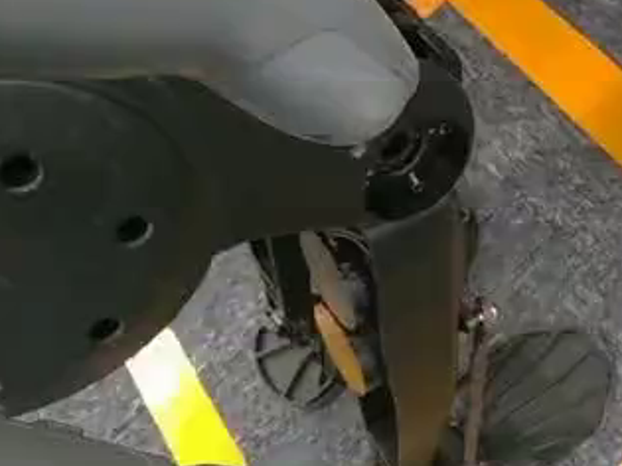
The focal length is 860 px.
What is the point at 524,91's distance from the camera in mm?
751

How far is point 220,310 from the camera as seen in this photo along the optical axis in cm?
81.8

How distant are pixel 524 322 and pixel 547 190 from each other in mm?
116

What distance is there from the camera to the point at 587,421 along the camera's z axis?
60.4cm

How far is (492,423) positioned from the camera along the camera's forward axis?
635 millimetres

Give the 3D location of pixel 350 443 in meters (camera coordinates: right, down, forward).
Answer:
(0.034, 0.172, 0.693)

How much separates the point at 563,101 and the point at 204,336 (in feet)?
1.284

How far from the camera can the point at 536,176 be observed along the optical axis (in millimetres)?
711

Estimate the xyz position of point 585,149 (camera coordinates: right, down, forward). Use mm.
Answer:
(231, -70, 697)

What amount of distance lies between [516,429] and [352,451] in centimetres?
13.9

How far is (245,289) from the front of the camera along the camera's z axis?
0.813 metres

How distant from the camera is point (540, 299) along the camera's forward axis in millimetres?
666

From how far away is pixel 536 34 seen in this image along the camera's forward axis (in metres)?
0.768

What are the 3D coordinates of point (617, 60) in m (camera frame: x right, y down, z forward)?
(0.263, -0.149, 0.714)

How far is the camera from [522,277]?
2.235ft
